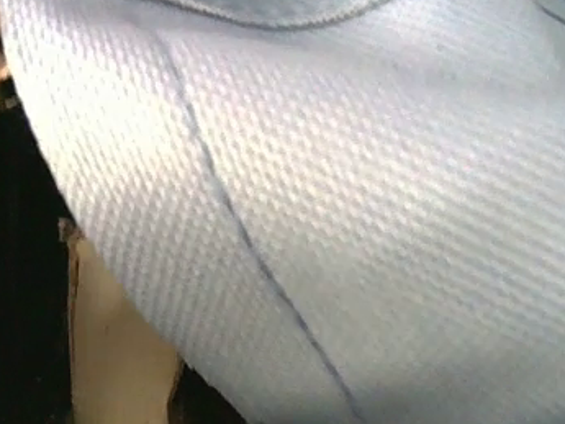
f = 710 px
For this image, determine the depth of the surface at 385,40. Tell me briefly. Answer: Somewhere near 0.092m.
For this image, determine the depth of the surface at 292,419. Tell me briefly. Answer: 0.085m.
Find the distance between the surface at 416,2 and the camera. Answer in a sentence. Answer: I'd say 0.094m.
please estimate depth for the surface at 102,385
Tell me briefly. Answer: Maybe 0.107m.
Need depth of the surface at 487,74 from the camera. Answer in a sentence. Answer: I'd estimate 0.092m.
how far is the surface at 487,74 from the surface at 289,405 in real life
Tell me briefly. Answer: Roughly 0.046m in a straight line.
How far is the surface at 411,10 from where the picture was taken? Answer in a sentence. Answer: I'd say 0.094m.
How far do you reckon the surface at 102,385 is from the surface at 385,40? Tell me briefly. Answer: Straight line: 0.064m.
